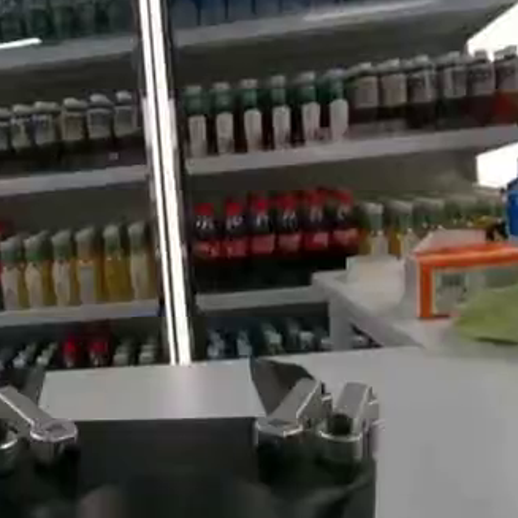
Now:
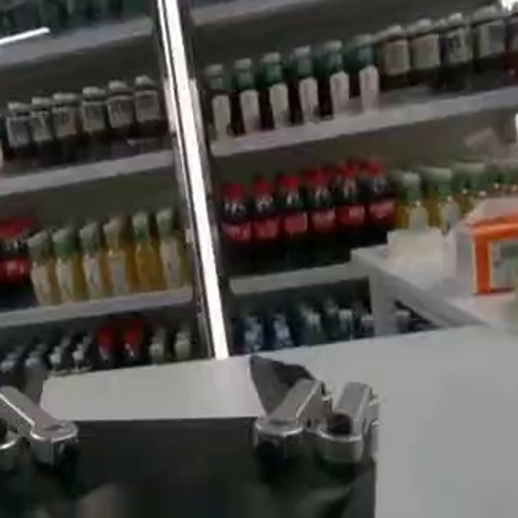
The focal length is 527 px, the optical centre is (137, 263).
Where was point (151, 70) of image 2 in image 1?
[131, 86]
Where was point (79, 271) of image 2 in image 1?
[49, 278]
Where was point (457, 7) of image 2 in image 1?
[424, 49]
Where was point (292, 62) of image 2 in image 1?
[267, 89]
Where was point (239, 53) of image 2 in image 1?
[218, 76]
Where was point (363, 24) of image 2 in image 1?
[336, 59]
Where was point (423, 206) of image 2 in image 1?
[384, 236]
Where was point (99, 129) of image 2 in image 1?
[77, 139]
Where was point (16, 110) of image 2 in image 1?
out of view
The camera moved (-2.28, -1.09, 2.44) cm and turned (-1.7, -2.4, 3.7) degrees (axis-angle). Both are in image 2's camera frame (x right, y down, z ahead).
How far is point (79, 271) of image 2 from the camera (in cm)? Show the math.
Match in image 1: (49, 278)
Lens distortion: small
Without the rotation = (49, 278) rotated by (1.7, 2.4, -3.7) degrees = (72, 267)
Disparity in x = 72 - 79 = -7 px, too small to triangulate
Estimated depth ~ 142.0 cm
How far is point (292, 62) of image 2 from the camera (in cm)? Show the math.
Match in image 1: (267, 89)
Lens distortion: small
Without the rotation = (267, 89) rotated by (1.7, 2.4, -3.7) degrees = (280, 61)
Disparity in x = 280 - 292 = -12 px
Pixels from centre = 280 - 137 = 143 px
Depth = (focal length * move right - pixels from centre * move ahead) / disparity = (527 * (-2.28) - 143 * 2.44) / (-12) = (-1201.56 - 348.92) / (-12) = -1550.48 / (-12) = 129.2 cm
